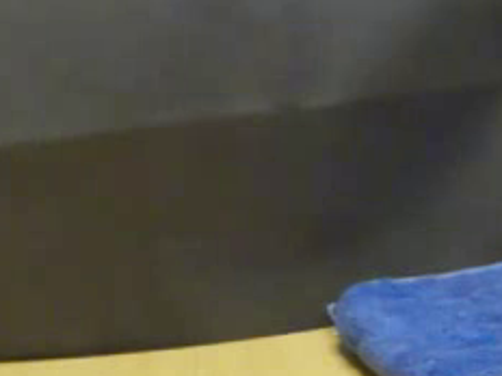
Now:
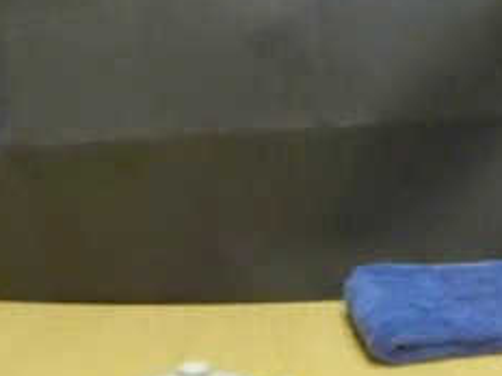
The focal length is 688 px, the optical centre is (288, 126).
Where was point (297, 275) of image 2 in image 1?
[265, 303]
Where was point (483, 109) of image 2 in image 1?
[476, 77]
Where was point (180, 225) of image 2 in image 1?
[106, 252]
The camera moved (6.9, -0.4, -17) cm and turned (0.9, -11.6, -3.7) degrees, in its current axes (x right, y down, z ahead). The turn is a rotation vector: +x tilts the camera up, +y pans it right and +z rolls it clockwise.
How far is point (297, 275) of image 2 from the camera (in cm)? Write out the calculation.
In image 1: (265, 303)
Lens distortion: too large to triangulate
Depth by eye ≈ 70.2 cm
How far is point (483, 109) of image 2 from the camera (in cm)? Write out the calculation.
In image 1: (476, 77)
Lens distortion: too large to triangulate
Depth by eye ≈ 68.8 cm
